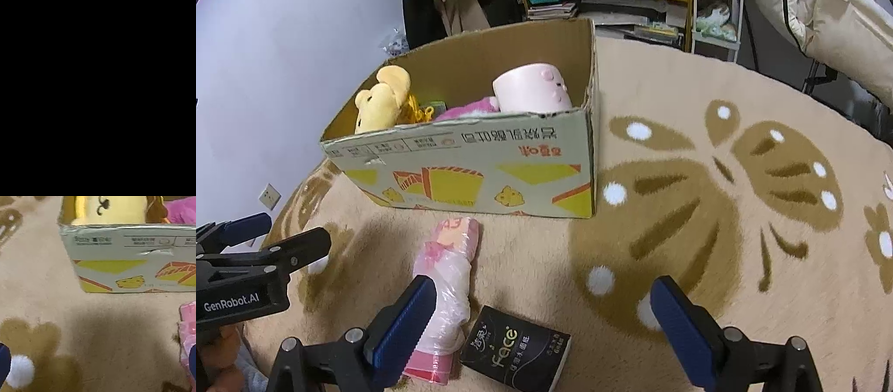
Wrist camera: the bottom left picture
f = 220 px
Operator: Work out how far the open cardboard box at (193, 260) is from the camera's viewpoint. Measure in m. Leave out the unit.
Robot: 0.166
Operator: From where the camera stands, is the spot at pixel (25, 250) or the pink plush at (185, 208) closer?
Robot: pink plush at (185, 208)
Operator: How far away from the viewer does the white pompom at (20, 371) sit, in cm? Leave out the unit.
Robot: 20.3
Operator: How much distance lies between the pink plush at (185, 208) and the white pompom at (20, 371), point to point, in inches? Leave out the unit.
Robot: 9.1
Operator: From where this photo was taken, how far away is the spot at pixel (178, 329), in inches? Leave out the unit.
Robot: 8.2
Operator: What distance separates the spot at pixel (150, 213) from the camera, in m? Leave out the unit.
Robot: 0.178
